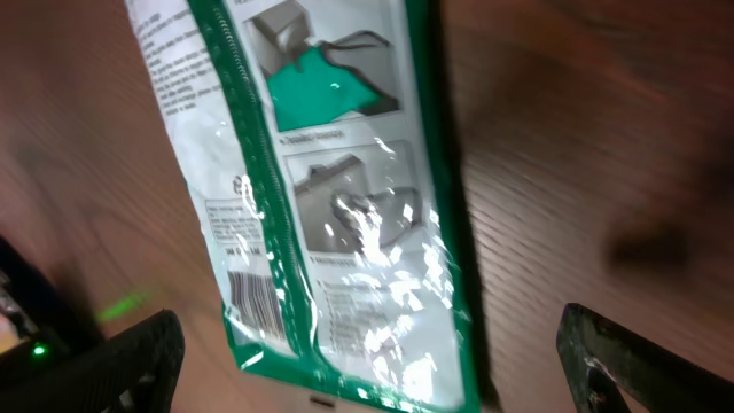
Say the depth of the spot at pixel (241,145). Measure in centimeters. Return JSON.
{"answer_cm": 14.8}
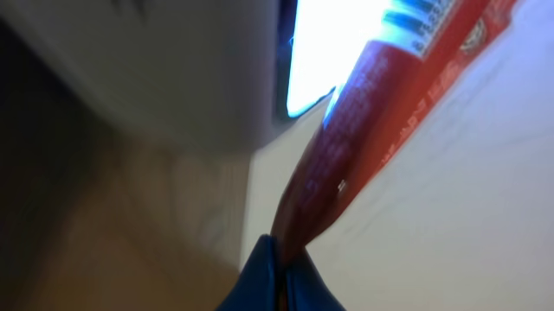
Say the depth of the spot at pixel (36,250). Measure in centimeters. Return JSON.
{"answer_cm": 10.8}
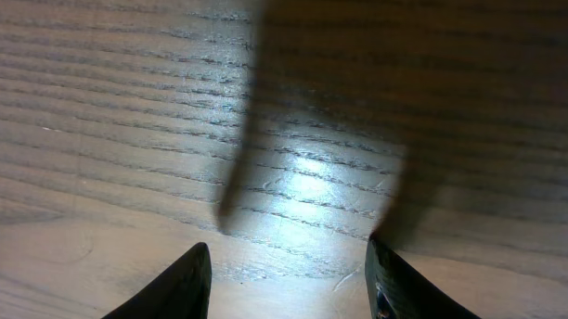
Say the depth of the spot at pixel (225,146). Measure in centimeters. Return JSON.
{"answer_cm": 8.3}
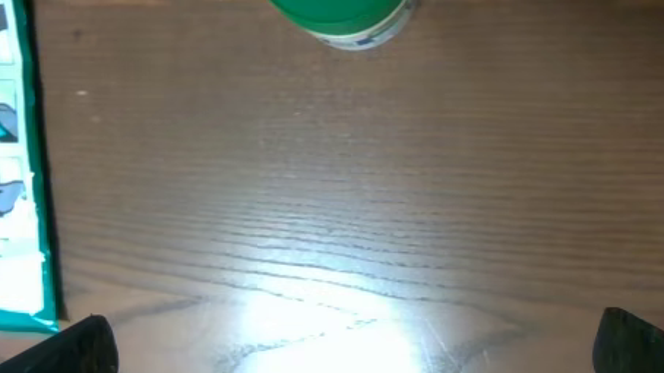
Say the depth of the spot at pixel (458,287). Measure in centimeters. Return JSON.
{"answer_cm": 27.2}
